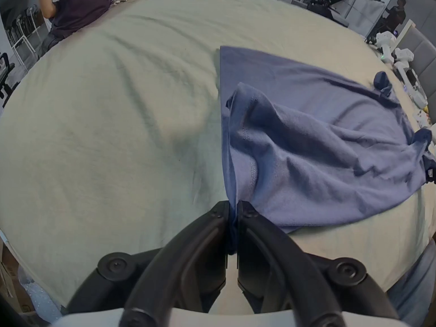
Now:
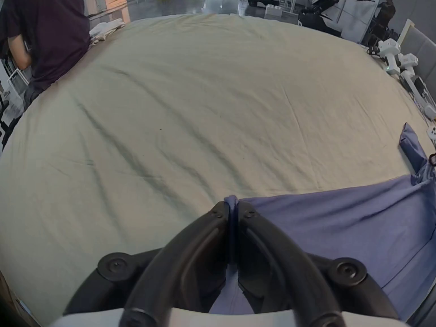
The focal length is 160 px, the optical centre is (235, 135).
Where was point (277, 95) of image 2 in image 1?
[277, 44]
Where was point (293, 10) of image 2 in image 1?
[303, 0]
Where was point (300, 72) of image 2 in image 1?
[297, 36]
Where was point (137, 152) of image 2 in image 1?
[166, 60]
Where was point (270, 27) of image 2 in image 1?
[277, 5]
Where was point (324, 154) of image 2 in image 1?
[311, 83]
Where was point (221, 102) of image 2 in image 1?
[234, 41]
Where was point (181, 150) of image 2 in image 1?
[202, 61]
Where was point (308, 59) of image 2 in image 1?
[306, 31]
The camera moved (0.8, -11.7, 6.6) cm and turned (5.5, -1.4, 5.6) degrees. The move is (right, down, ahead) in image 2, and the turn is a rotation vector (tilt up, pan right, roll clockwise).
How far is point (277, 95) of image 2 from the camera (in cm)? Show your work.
Match in image 1: (277, 44)
Lens distortion: too large to triangulate
Depth ≈ 28.2 cm
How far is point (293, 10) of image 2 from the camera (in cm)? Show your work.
Match in image 1: (303, 0)
Lens distortion: too large to triangulate
Depth ≈ 259.3 cm
